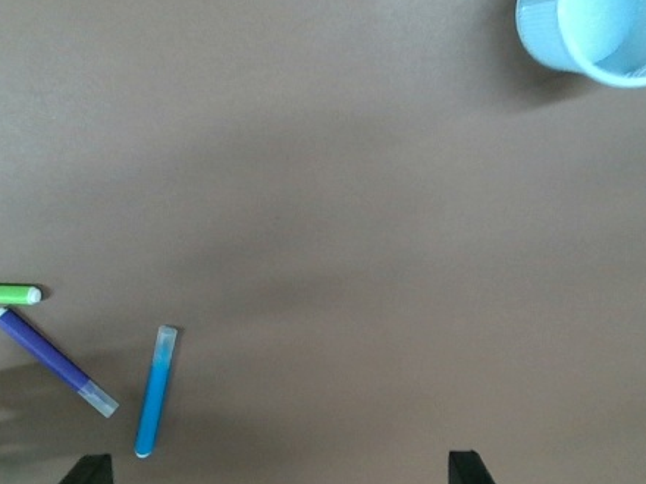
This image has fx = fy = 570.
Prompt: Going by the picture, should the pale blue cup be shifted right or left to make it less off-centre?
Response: Left

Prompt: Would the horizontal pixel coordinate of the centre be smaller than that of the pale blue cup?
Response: Yes

